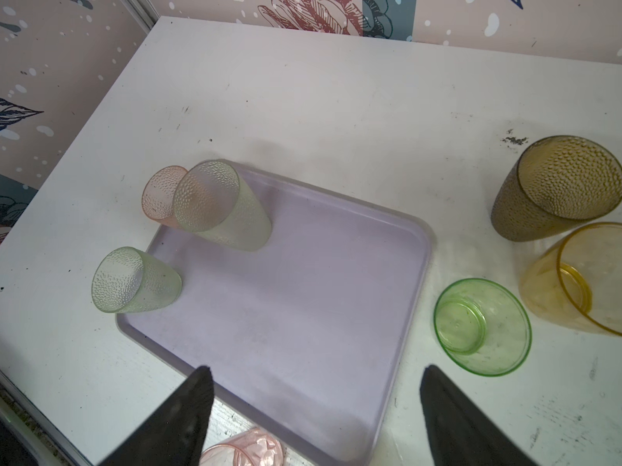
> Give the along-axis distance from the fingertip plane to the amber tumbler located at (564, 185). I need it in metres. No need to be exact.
0.19 metres
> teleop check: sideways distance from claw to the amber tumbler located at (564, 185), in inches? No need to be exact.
right 10 inches
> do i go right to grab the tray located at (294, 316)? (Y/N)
N
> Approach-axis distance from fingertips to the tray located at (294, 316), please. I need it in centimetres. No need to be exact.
19 centimetres
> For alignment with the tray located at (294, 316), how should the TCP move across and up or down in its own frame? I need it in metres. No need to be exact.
left 0.03 metres, then down 0.15 metres
